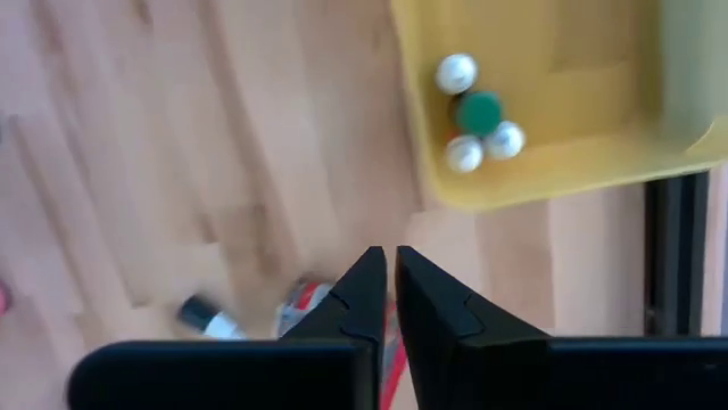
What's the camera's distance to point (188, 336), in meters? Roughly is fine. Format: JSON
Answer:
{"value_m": 0.29}
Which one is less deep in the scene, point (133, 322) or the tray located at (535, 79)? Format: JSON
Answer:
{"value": "tray located at (535, 79)"}
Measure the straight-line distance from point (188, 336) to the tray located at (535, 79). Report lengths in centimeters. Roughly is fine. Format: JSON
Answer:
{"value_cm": 30}
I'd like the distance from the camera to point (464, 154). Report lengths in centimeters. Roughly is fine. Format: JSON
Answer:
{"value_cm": 17}
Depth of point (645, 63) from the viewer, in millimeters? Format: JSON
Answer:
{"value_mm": 191}
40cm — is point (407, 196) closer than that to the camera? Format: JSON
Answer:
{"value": true}
